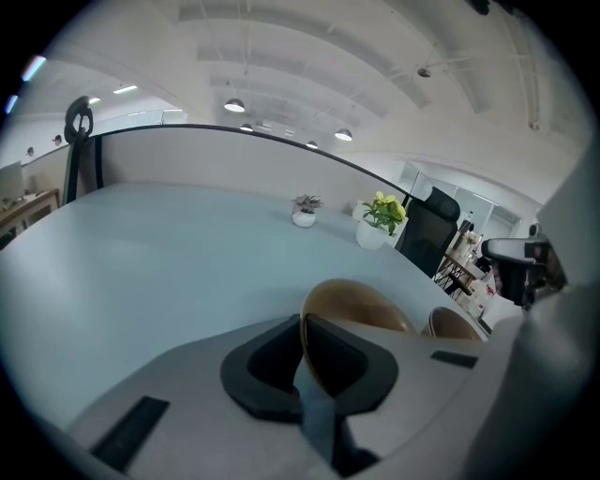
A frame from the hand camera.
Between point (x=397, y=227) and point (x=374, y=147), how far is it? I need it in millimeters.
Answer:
4199 mm.
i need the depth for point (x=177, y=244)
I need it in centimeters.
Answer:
18.4 cm.
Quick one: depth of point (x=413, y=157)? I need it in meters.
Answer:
2.559 m.
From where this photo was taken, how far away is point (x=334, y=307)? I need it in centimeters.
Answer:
13.8 cm.
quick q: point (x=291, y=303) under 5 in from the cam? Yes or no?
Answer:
No.
